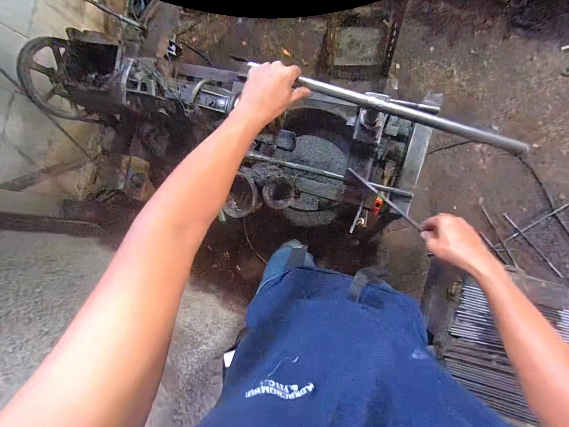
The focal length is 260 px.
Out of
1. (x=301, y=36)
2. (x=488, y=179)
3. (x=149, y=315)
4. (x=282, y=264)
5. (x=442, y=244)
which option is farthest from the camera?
(x=301, y=36)

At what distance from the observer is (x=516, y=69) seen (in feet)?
3.895

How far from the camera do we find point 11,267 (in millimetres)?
910

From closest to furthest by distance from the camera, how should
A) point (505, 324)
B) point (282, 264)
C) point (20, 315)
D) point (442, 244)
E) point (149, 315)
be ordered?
point (149, 315) → point (505, 324) → point (442, 244) → point (282, 264) → point (20, 315)

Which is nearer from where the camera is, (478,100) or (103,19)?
(478,100)

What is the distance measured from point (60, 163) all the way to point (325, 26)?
1604 millimetres

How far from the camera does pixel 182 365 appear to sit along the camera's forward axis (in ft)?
2.606

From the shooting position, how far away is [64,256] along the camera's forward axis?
1.141 m

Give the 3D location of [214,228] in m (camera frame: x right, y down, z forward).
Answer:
(-0.386, 0.082, 1.436)

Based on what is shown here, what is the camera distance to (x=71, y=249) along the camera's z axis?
1195 millimetres

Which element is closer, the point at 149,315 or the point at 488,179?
the point at 149,315

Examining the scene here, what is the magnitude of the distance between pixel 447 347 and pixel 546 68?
4.240ft

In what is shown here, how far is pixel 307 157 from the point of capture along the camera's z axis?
1.236m

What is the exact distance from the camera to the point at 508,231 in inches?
45.76

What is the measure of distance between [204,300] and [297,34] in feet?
4.657

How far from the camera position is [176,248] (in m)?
0.276

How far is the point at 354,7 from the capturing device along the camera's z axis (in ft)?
3.924

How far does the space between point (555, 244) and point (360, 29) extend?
1.286m

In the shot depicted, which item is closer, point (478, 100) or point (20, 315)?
point (20, 315)

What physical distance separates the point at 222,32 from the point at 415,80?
42.35 inches

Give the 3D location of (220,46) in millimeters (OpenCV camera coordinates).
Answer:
(-365, -945, 1479)

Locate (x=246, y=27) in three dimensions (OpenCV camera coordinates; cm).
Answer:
(-21.0, -101.5, 143.0)

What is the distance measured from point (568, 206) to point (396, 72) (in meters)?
0.945
